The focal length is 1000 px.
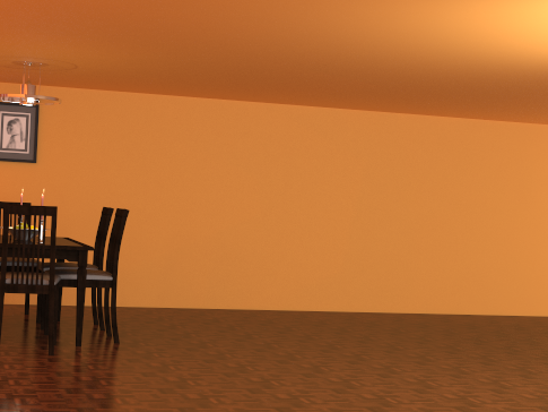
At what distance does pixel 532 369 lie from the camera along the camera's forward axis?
584 cm

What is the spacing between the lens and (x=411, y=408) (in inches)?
176

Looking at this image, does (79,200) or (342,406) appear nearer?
(342,406)

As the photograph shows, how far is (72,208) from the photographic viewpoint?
7.83 metres

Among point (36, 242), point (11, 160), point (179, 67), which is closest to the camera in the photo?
point (36, 242)

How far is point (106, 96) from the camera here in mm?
7897

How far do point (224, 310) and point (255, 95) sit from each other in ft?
5.74

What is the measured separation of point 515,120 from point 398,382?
4.35 m

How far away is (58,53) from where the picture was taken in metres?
5.99

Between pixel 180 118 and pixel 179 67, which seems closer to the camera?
pixel 179 67

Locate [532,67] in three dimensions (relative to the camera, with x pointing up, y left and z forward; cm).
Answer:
(78, -146, 577)

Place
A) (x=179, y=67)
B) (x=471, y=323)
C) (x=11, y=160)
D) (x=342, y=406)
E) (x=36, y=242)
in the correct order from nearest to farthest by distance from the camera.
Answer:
(x=342, y=406), (x=36, y=242), (x=179, y=67), (x=11, y=160), (x=471, y=323)

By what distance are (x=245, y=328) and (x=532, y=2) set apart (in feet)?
11.7

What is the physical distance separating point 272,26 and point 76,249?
1.77 meters

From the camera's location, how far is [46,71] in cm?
688

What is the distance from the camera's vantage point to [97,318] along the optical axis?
673cm

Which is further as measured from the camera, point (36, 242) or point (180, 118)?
point (180, 118)

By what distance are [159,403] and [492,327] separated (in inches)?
171

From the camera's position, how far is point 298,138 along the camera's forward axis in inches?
331

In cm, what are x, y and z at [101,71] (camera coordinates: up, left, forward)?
(91, 118, 676)

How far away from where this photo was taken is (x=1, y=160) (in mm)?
7626

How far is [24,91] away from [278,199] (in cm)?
266

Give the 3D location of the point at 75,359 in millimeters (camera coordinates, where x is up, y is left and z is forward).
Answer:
(-809, 1050, 5230)
